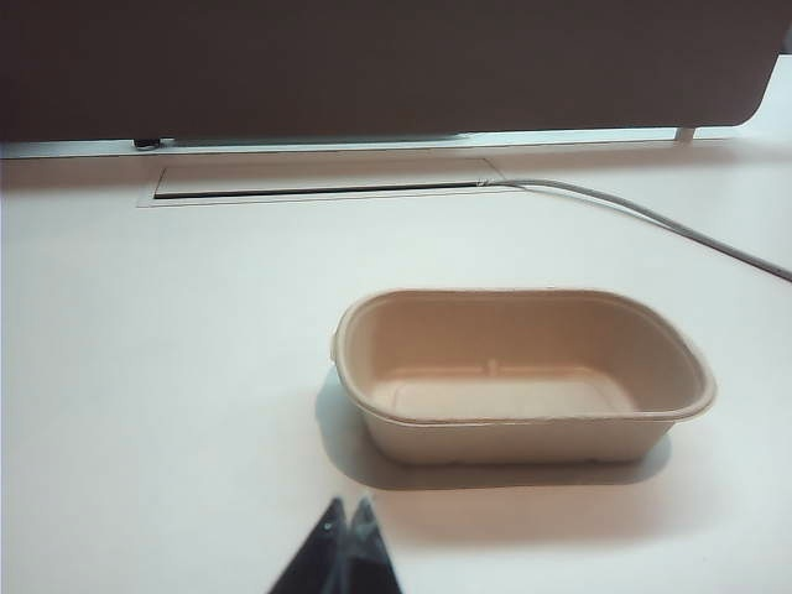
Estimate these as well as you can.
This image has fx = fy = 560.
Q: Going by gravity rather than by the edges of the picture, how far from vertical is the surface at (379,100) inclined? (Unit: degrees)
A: 6°
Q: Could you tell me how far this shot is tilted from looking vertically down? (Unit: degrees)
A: 58°
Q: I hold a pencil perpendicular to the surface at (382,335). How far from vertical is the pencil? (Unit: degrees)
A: 77°
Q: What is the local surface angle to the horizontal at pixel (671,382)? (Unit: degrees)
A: 74°
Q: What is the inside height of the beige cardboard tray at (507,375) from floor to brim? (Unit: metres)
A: 0.049 meters
